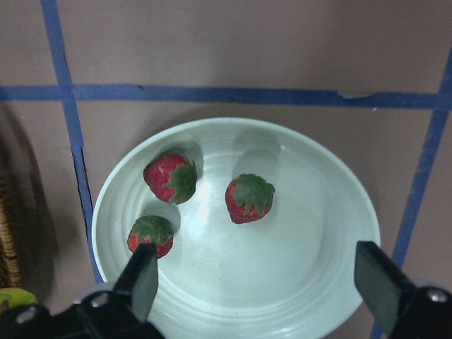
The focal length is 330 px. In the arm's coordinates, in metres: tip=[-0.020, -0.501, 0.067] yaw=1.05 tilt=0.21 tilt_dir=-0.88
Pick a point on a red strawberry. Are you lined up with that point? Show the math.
Red strawberry: pixel (248, 195)
Spot straight below the gripper: (257, 200)
Error right in the image ≈ -0.005 m
Error up in the image ≈ 0.003 m
Image right, in the arm's axes = (cos(yaw), sin(yaw)) = (cos(1.05), sin(1.05)) = (0.498, 0.867)
Image up, in the arm's axes = (-sin(yaw), cos(yaw)) = (-0.867, 0.498)
Move = error right × image right + error up × image up = -0.005 × (0.498, 0.867) + 0.003 × (-0.867, 0.498) = (-0.005, -0.003) m
Target = tip + move = (-0.020, -0.501) + (-0.005, -0.003) = (-0.025, -0.504) m
Distance to move = √((-0.005)² + (-0.003)²) = 0.006 m
Lined up (within 0.02 m)? 0.006 < 0.02, so yes
